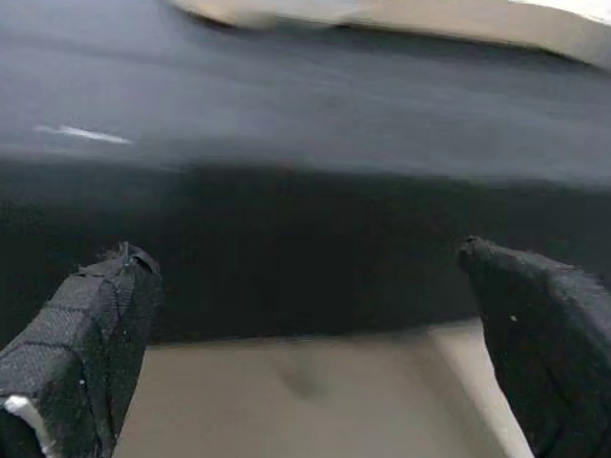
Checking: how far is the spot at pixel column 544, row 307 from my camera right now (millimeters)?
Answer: About 79 millimeters.
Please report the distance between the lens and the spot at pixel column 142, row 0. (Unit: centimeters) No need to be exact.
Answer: About 26 centimeters.
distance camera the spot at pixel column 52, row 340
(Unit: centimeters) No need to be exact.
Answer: About 7 centimeters.
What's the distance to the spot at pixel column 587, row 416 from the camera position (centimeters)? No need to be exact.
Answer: About 7 centimeters.
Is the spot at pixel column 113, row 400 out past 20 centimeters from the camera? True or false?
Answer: False.
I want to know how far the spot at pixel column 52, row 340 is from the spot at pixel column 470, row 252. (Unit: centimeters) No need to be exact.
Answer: About 8 centimeters.
